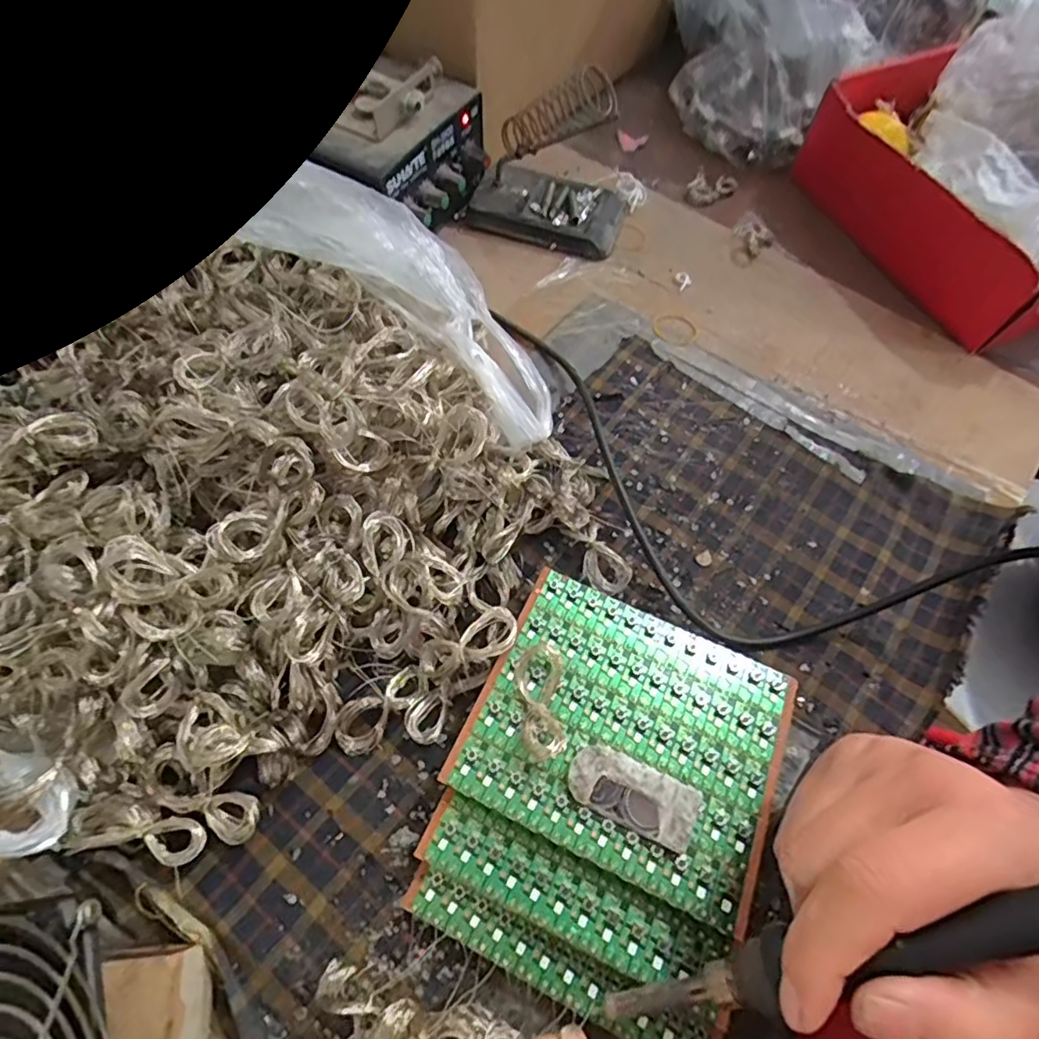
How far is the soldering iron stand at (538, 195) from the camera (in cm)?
40.8
